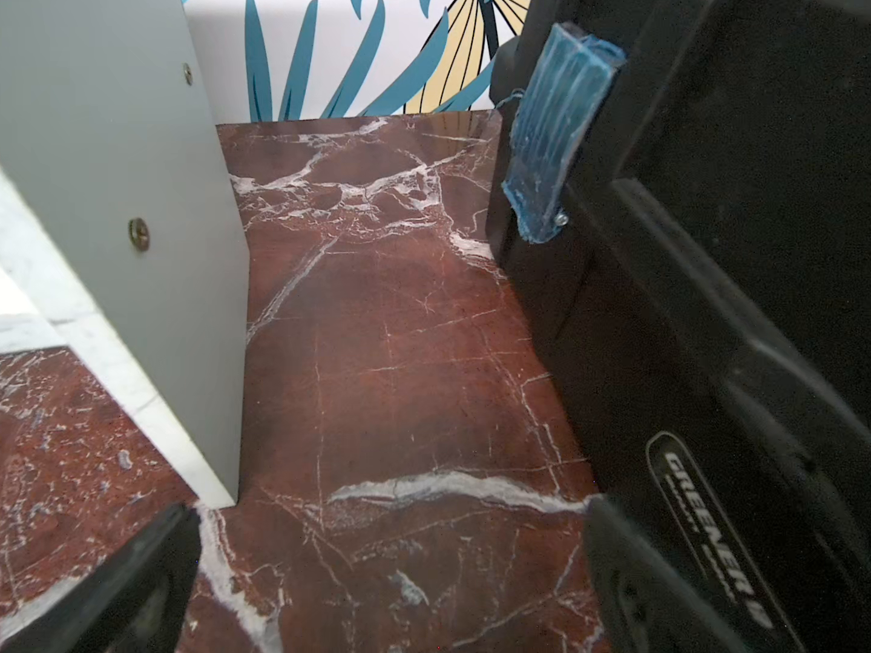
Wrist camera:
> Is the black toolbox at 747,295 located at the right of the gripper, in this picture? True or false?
True.
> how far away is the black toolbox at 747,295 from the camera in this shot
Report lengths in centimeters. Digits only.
10.0
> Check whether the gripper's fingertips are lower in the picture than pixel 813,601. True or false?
False.
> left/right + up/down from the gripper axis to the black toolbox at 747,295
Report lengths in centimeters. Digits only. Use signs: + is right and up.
[8.7, 4.2]
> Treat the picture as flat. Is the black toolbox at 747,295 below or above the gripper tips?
Above.
